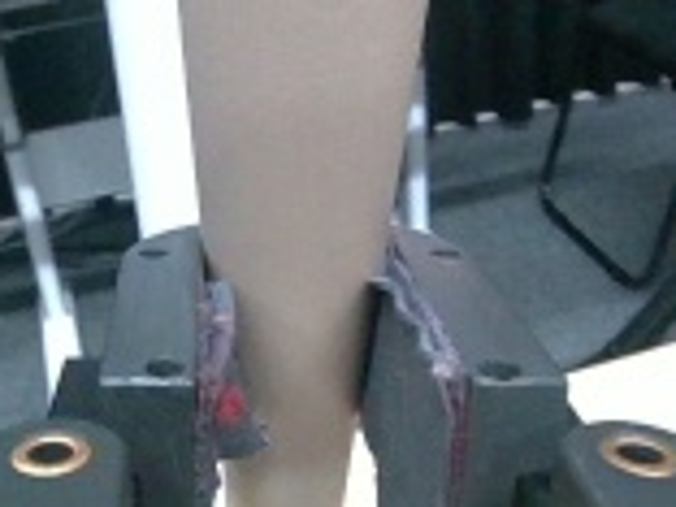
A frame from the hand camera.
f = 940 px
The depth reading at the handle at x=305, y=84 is 0.083m.
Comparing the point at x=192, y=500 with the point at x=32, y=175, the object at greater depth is the point at x=32, y=175.
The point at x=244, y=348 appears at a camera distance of 0.099m.
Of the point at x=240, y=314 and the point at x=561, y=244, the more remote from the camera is the point at x=561, y=244.
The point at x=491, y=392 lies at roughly 0.078m from the camera.
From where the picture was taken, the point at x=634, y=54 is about 1.755m away.
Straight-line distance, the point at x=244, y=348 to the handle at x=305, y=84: 0.030m.
